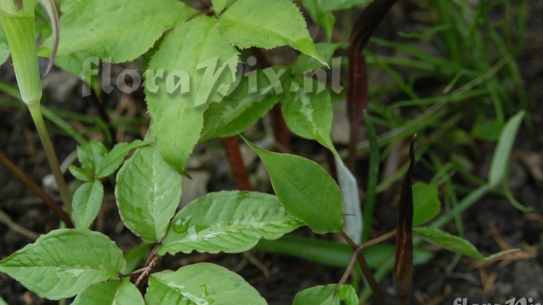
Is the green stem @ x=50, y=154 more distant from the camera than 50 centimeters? Yes.
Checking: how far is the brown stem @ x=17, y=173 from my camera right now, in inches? Its depth is about 24.6 inches.
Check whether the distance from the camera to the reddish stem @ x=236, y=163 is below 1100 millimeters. Yes.
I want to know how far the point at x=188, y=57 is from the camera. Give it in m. Estimated at 0.559 meters.
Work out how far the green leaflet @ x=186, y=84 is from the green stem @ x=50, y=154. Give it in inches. Roughly 4.0 inches.
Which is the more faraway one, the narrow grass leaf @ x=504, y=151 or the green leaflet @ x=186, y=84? Probably the narrow grass leaf.
